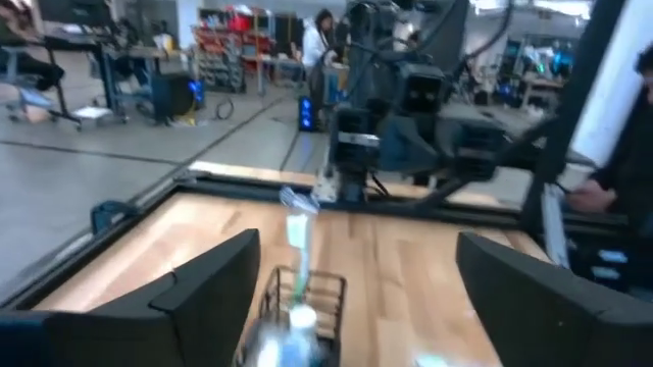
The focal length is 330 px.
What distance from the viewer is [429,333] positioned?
0.416m

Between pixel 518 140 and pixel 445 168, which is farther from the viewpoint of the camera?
pixel 518 140

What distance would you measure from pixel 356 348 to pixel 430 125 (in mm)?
275

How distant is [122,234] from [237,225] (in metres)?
0.193

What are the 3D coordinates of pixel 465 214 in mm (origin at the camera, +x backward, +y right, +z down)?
(-697, 288, 59)

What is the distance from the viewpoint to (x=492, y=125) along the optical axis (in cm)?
35.7

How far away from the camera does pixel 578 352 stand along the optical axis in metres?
0.061

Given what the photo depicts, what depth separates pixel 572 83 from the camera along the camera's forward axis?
0.527 m

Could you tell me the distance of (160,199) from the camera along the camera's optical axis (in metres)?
0.674

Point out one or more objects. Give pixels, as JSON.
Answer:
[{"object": "station", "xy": [297, 305]}]

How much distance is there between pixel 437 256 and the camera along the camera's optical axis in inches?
22.85

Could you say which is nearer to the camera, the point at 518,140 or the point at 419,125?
the point at 419,125

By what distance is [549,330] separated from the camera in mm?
68

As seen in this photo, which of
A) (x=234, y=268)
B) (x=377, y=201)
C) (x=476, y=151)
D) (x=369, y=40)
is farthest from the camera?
(x=377, y=201)

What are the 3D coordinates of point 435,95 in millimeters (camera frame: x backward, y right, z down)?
(-365, 117, -101)

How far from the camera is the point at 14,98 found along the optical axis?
3173mm

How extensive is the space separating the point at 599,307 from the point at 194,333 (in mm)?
77

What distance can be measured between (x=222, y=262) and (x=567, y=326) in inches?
2.92
